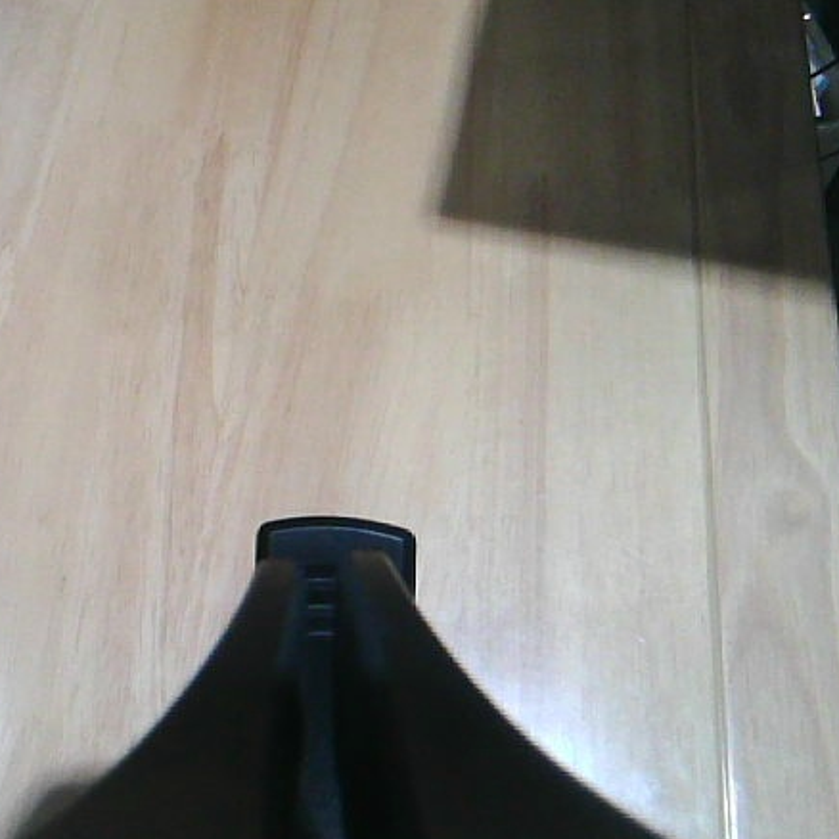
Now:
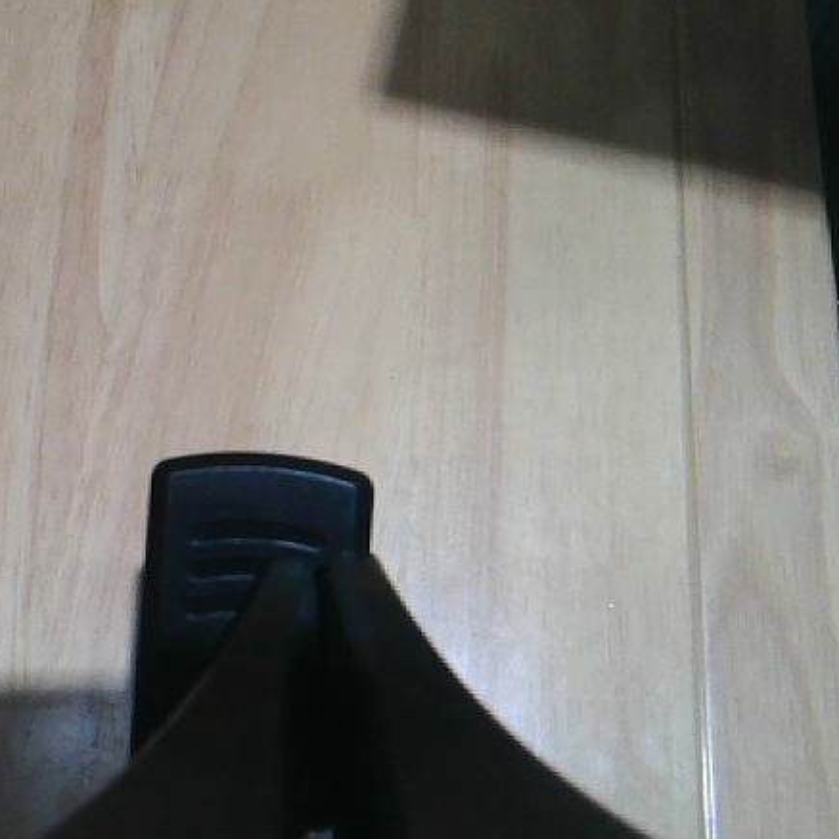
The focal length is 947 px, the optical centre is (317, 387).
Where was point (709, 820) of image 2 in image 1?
[729, 824]
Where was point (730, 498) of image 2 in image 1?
[746, 549]
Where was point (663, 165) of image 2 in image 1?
[683, 264]
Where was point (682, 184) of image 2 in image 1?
[700, 280]
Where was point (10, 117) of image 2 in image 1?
[142, 251]
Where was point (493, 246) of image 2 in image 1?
[535, 338]
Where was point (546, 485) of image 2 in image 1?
[584, 539]
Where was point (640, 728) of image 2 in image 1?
[668, 744]
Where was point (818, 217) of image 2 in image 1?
[825, 304]
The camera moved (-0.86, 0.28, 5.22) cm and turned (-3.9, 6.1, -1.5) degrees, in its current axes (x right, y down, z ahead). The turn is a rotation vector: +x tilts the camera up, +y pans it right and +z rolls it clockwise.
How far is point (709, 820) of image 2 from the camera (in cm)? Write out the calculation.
In image 1: (729, 824)
Lens distortion: small
With the camera's turn undone = (729, 824) rotated by (3.9, -6.1, 1.5) degrees = (595, 742)
Disparity in x = 595 - 709 = -114 px
Pixels from centre = 595 - 317 = 278 px
Depth = (focal length * move right - pixels from centre * move ahead) / disparity = (947 * (-0.86) - 278 * 5.22) / (-114) = (-814.42 - 1451.16) / (-114) = -2265.58 / (-114) = 19.9 cm
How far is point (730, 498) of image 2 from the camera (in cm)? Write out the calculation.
In image 1: (746, 549)
Lens distortion: small
With the camera's turn undone = (746, 549) rotated by (3.9, -6.1, 1.5) degrees = (623, 487)
Disparity in x = 623 - 730 = -107 px
Pixels from centre = 623 - 317 = 306 px
Depth = (focal length * move right - pixels from centre * move ahead) / disparity = (947 * (-0.86) - 306 * 5.22) / (-107) = (-814.42 - 1597.32) / (-107) = -2411.74 / (-107) = 22.5 cm
